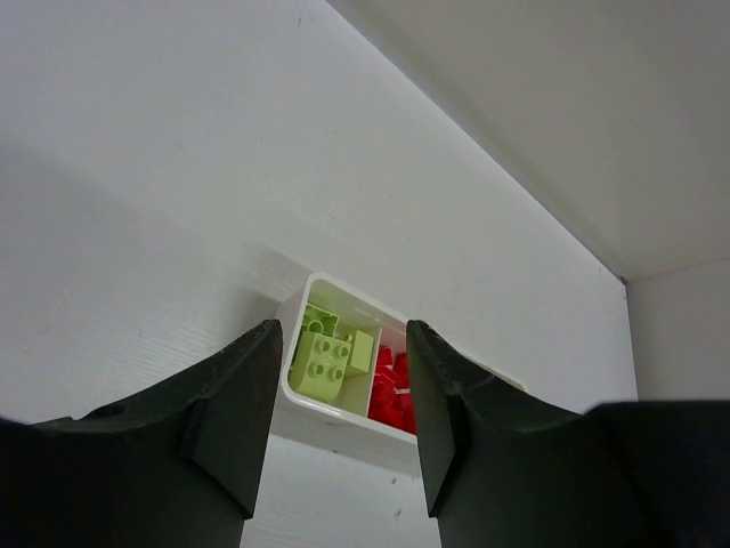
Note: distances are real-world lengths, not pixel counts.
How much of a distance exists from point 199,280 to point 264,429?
23.3 centimetres

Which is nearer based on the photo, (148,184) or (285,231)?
(148,184)

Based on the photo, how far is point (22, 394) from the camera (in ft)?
0.813

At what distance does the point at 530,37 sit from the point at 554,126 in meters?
0.148

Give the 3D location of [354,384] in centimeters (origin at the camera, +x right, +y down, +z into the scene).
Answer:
(-1.1, 8.7, 37.4)

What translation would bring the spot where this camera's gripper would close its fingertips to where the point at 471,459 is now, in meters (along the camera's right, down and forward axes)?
(0.022, 0.012, -0.079)

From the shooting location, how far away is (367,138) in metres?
0.504

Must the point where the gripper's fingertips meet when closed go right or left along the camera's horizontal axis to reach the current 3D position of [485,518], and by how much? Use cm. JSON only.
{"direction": "right", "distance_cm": 2.4}

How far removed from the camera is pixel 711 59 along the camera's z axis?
530 millimetres

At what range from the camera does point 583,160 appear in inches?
27.42

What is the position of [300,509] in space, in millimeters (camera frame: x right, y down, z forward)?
(-51, 173, 334)

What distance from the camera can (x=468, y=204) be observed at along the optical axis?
601mm

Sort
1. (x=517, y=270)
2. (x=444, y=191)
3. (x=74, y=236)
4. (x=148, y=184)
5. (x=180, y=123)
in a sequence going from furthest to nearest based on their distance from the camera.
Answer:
1. (x=517, y=270)
2. (x=444, y=191)
3. (x=180, y=123)
4. (x=148, y=184)
5. (x=74, y=236)

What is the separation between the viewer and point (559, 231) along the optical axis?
0.773m

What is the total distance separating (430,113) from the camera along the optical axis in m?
0.604

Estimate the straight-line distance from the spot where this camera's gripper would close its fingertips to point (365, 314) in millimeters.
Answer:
219

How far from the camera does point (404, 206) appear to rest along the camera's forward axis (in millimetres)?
512

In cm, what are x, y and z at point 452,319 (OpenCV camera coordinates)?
(9.7, 4.4, 51.2)

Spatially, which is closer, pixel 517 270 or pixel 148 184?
pixel 148 184

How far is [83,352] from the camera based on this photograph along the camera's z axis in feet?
0.894

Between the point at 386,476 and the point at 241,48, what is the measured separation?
417mm

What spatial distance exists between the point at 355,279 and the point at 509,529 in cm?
37.5

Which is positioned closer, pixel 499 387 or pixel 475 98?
pixel 499 387

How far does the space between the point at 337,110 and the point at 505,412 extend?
0.463m

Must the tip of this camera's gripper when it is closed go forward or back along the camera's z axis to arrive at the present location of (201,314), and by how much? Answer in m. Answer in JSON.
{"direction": "forward", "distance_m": 0.177}

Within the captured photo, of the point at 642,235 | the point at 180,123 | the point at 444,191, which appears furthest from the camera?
the point at 642,235

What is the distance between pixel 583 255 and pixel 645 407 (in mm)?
867
